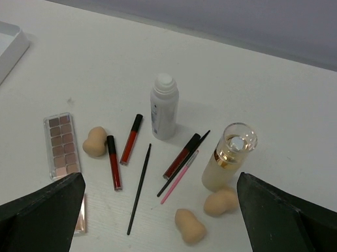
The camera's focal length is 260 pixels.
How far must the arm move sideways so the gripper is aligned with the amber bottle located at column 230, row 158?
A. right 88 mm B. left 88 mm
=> A
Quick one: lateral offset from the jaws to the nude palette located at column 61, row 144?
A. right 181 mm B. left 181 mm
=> B
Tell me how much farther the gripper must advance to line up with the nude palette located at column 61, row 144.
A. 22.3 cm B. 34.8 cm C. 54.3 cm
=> A
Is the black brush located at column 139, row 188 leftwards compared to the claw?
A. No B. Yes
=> B
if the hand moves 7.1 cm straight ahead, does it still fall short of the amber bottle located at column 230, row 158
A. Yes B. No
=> A
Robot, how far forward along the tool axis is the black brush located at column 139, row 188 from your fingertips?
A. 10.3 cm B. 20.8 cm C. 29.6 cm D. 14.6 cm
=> D
